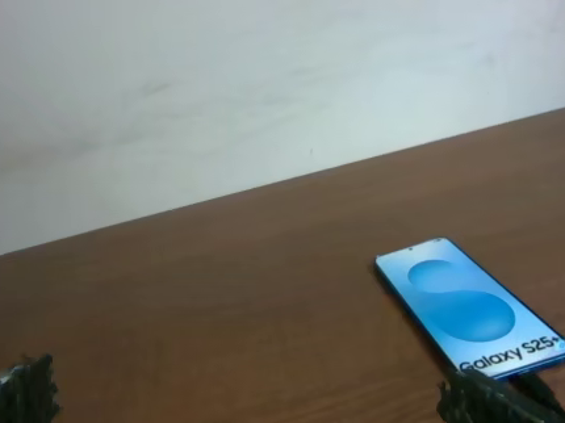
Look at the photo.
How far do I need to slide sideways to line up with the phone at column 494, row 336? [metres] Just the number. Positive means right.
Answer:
+0.166
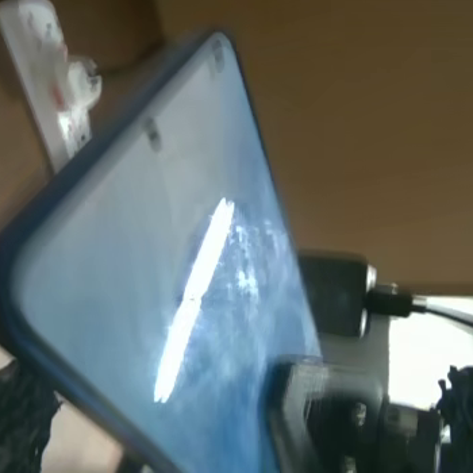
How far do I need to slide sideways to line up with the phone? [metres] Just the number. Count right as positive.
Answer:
-0.019
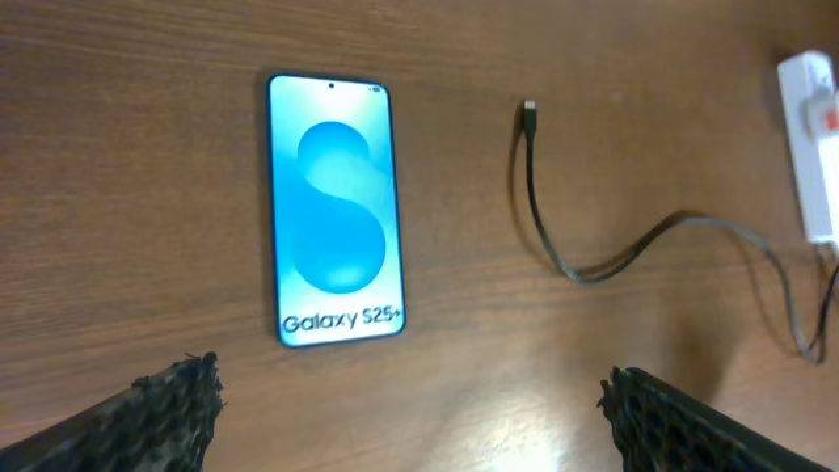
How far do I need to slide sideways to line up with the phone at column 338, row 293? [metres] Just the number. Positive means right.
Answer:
-0.047
